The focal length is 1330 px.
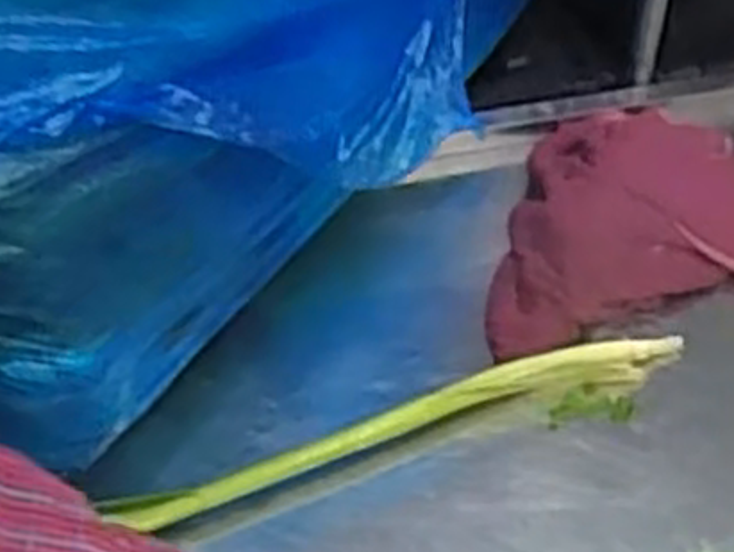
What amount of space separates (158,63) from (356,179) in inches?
4.77

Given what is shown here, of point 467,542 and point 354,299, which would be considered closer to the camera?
point 467,542

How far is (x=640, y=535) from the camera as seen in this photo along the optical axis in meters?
0.700

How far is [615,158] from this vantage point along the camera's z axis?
86.0 cm

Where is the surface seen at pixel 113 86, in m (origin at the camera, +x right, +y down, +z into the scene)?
(-0.113, -0.085, 0.600)

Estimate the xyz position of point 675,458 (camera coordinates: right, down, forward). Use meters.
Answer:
(0.173, 0.102, 0.741)

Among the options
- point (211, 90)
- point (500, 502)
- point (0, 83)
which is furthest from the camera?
point (500, 502)

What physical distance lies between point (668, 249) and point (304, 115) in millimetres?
278

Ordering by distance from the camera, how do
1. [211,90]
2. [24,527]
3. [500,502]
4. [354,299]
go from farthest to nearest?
[354,299], [500,502], [211,90], [24,527]

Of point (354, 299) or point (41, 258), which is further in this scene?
point (354, 299)

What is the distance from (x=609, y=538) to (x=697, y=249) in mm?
220

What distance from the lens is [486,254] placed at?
2.742ft

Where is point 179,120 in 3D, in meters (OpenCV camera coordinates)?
(-0.088, -0.073, 0.626)

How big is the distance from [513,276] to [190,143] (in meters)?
0.250

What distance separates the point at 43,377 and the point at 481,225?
349mm

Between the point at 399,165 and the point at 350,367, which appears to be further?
the point at 350,367

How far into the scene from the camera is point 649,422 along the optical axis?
753 mm

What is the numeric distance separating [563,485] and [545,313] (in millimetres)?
105

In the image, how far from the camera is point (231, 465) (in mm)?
729

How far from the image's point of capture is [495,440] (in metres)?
0.752

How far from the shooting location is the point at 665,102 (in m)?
0.947

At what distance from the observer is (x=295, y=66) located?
2.246 feet

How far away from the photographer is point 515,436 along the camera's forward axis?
0.755m
